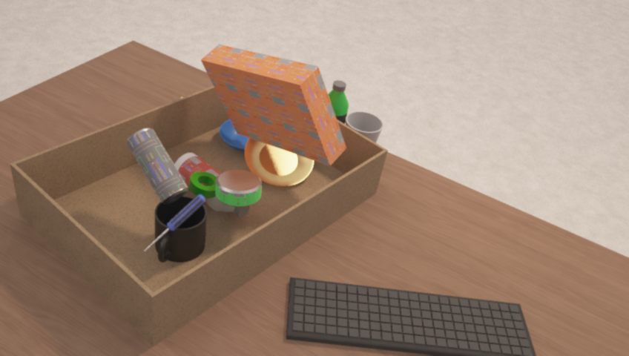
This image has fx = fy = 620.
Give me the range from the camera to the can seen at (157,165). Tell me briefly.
Somewhere near 1087 millimetres.
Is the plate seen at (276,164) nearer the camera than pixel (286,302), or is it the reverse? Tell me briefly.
It looks like pixel (286,302) is nearer.
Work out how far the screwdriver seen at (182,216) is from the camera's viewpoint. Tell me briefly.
About 1056 millimetres from the camera.
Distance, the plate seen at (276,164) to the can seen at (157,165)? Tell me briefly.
My estimate is 333 millimetres.
